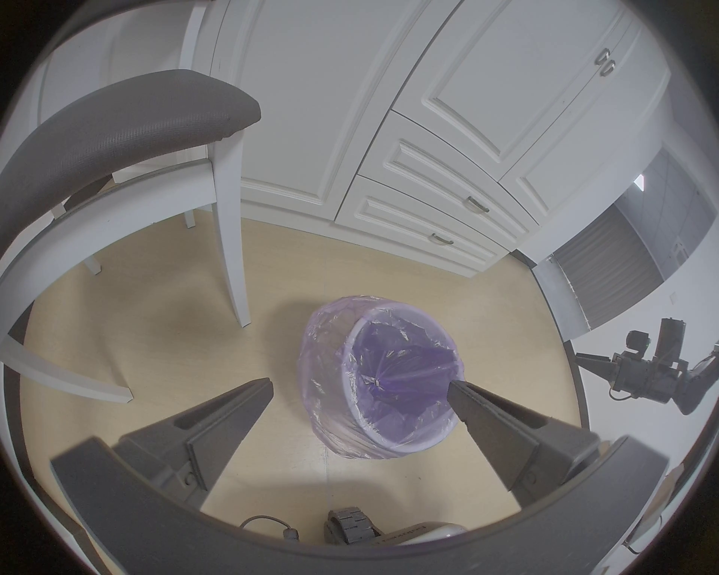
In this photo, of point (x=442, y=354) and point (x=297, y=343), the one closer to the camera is point (x=442, y=354).
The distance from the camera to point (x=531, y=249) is 1.611 m.
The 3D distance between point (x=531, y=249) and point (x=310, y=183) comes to 2.267 m.
